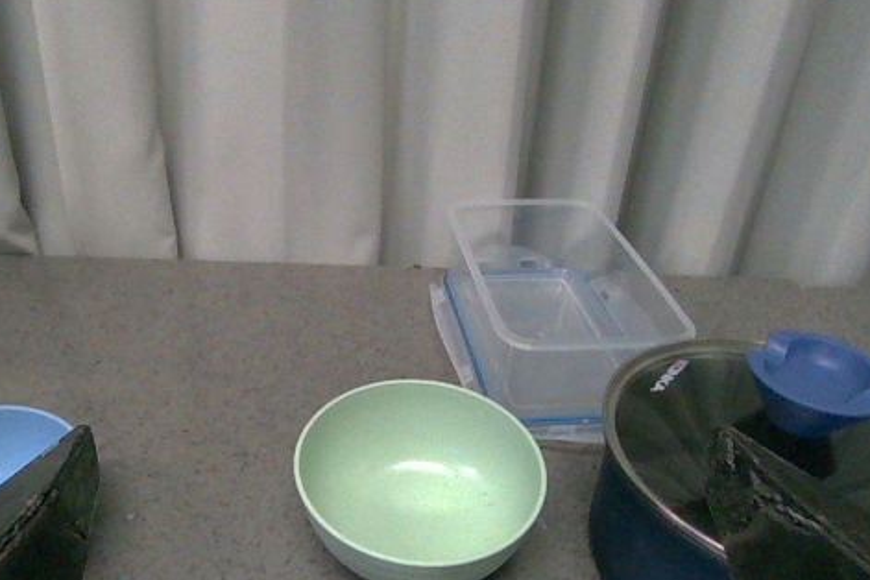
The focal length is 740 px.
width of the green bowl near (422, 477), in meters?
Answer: I'd say 0.13 m.
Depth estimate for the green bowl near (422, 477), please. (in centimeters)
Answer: The camera is 44 cm from the green bowl near (422, 477).
